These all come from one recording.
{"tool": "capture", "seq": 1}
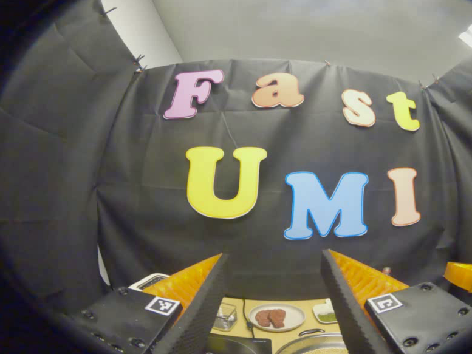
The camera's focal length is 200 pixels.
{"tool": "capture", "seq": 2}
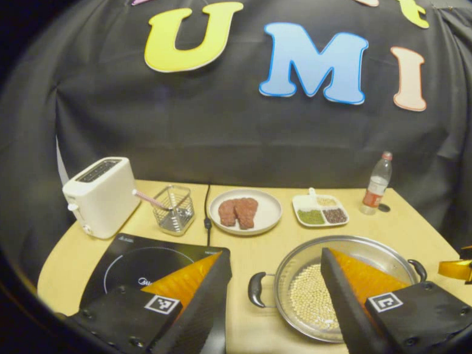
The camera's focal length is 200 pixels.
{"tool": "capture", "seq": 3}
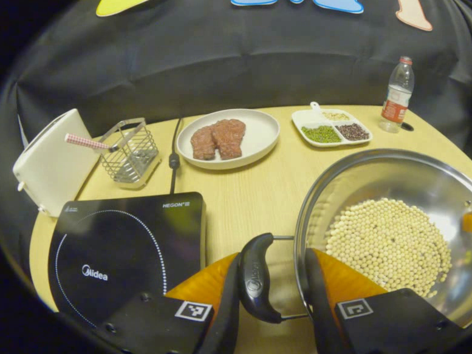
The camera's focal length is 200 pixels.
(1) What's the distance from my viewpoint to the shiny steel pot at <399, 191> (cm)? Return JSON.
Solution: {"estimate_cm": 19.6}
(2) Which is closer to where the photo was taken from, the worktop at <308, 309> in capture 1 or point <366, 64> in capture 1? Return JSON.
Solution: {"estimate": "worktop at <308, 309> in capture 1"}
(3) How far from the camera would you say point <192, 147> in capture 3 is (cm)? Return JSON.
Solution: {"estimate_cm": 40.8}
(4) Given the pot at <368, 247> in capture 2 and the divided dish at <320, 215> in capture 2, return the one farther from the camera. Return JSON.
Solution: {"estimate": "divided dish"}
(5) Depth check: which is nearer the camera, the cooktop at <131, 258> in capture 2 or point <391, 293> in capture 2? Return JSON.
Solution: {"estimate": "point <391, 293> in capture 2"}
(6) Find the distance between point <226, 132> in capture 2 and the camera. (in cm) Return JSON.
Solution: {"estimate_cm": 64.8}
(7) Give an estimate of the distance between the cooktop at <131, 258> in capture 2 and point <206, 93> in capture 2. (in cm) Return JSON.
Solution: {"estimate_cm": 58.0}
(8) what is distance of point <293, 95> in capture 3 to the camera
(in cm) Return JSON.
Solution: {"estimate_cm": 49.2}
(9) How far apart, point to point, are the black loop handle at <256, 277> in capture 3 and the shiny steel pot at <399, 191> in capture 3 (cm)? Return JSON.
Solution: {"estimate_cm": 23.4}
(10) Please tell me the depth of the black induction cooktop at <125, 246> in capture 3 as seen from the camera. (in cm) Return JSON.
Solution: {"estimate_cm": 18.9}
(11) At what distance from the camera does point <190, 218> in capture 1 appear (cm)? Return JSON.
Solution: {"estimate_cm": 82.3}
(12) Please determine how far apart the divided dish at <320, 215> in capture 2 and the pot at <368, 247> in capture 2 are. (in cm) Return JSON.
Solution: {"estimate_cm": 22.2}
